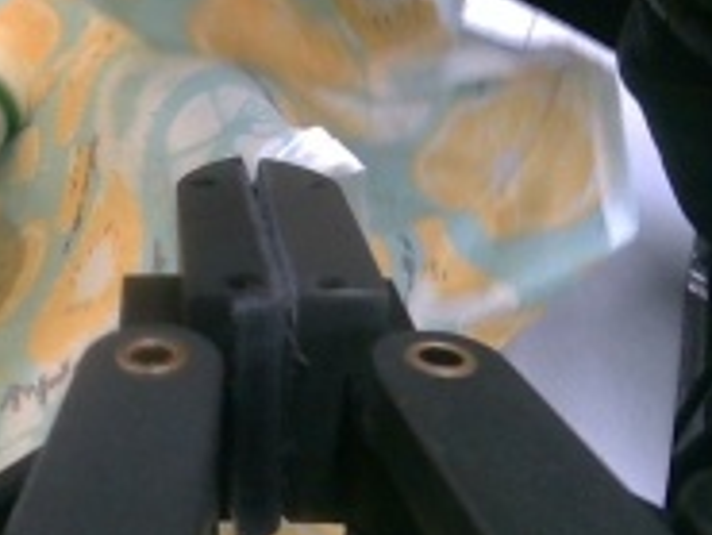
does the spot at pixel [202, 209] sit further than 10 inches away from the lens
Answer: nope
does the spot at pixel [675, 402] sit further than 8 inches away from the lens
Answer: yep
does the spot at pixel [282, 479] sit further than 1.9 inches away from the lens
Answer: yep
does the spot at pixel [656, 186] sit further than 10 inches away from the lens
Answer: yep
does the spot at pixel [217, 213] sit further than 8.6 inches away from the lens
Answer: nope
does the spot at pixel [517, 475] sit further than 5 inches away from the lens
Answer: nope
